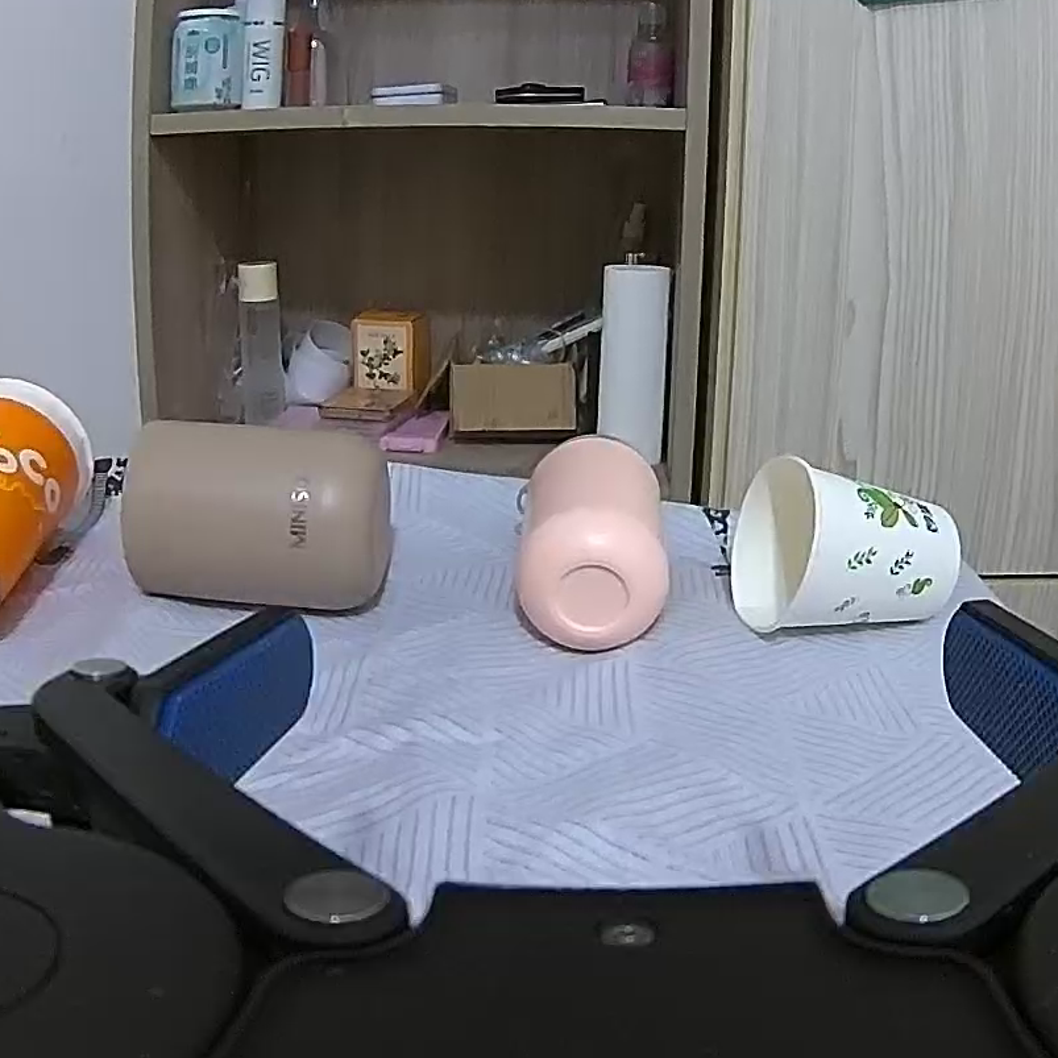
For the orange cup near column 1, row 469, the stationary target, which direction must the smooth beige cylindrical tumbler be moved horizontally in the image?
left

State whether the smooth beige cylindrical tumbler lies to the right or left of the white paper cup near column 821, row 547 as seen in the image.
left

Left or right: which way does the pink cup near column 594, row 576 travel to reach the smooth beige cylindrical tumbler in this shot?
left

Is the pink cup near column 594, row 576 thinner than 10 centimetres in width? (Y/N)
Y

